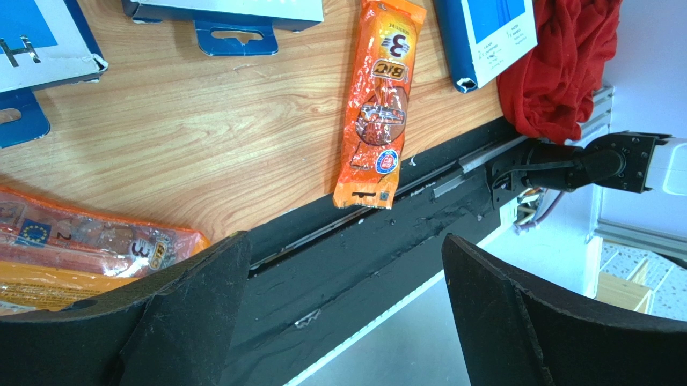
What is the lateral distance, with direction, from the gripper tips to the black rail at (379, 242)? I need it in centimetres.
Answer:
3.2 cm to the right.
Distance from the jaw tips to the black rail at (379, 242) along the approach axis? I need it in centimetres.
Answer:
Around 11.5 cm.
